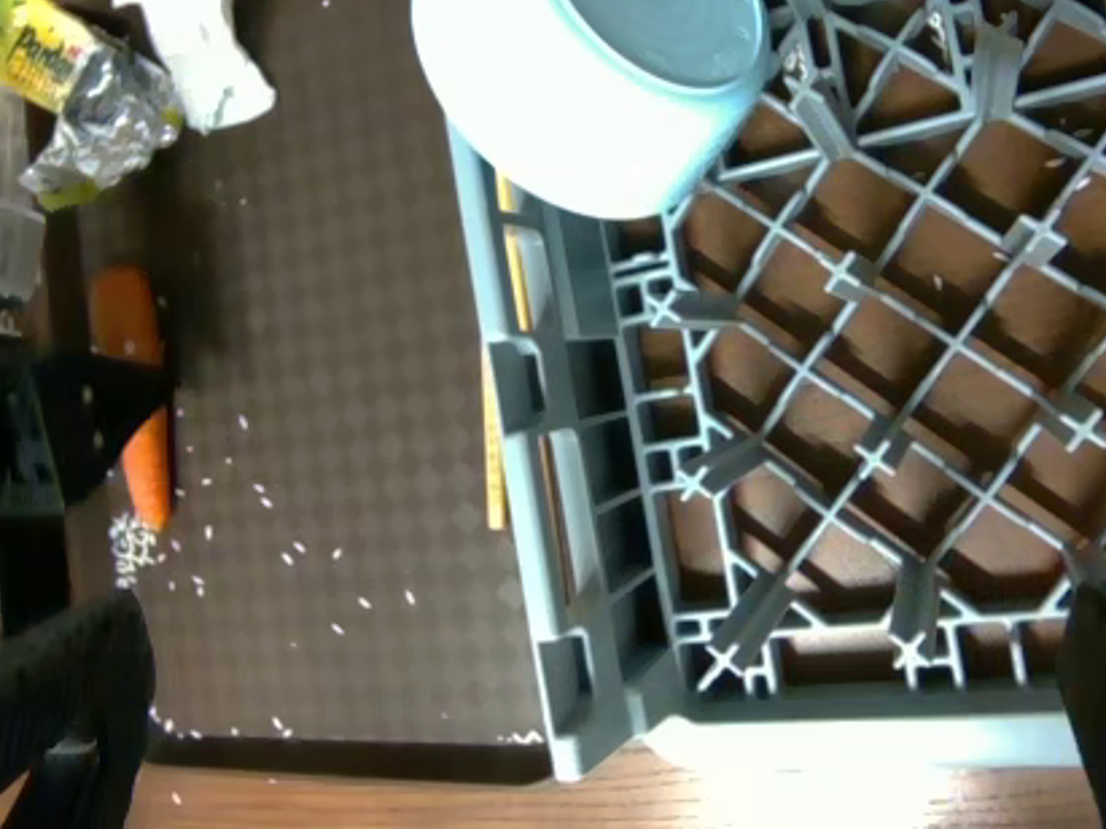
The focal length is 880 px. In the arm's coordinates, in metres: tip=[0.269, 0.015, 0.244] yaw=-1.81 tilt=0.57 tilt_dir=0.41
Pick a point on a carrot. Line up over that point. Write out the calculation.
Carrot: pixel (125, 316)
Going straight down, the gripper lands at: (856, 446)
Error right in the image ≈ -0.363 m
Error up in the image ≈ 0.050 m
Image right, in the arm's axes = (cos(yaw), sin(yaw)) = (cos(-1.81), sin(-1.81)) = (-0.237, -0.972)
Image up, in the arm's axes = (-sin(yaw), cos(yaw)) = (0.972, -0.237)
Move = error right × image right + error up × image up = -0.363 × (-0.237, -0.972) + 0.050 × (0.972, -0.237) = (0.135, 0.341) m
Goal = tip + move = (0.269, 0.015) + (0.135, 0.341) = (0.404, 0.356) m
Length of the move = √(0.135² + 0.341²) = 0.367 m
Already lined up (within 0.02 m)? 0.367 ≥ 0.02, so no
